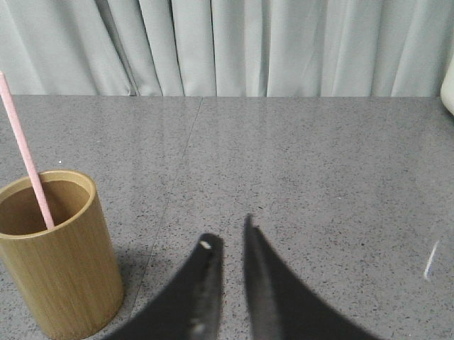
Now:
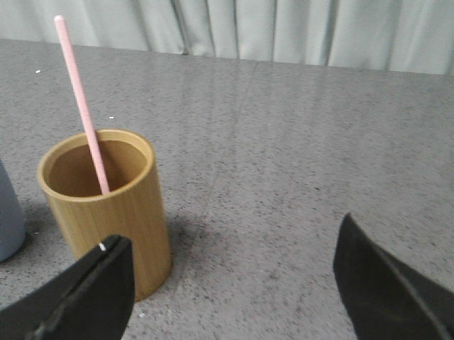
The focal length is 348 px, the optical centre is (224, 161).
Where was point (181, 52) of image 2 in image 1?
[128, 93]
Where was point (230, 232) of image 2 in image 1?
[181, 257]
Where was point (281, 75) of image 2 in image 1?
[225, 108]
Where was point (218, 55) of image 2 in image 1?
[164, 94]
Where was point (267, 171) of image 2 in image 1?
[214, 196]
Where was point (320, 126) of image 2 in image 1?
[261, 151]
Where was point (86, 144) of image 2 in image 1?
[30, 186]
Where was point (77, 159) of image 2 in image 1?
[22, 201]
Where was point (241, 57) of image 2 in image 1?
[187, 95]
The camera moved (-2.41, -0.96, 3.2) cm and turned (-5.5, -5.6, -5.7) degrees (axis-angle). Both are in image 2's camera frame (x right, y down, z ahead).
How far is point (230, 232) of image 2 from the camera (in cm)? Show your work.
In image 1: (181, 257)
Lens distortion: small
With the camera's turn undone = (181, 257) rotated by (5.5, 5.6, 5.7) degrees = (208, 218)
Parallax in x = 208 - 230 = -22 px
Pixels from centre = 208 - 224 = -16 px
Depth = (focal length * move right - pixels from centre * move ahead) / parallax = (348 * (-2.41) - (-16) * 3.2) / (-22) = (-838.68 - (-51.2)) / (-22) = -787.48 / (-22) = 35.8 cm
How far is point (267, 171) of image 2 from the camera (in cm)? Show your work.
In image 1: (214, 196)
Lens distortion: small
With the camera's turn undone = (214, 196) rotated by (5.5, 5.6, 5.7) degrees = (246, 163)
Parallax in x = 246 - 267 = -21 px
Pixels from centre = 246 - 224 = 22 px
Depth = (focal length * move right - pixels from centre * move ahead) / parallax = (348 * (-2.41) - 22 * 3.2) / (-21) = (-838.68 - 70.4) / (-21) = -909.08 / (-21) = 43.3 cm
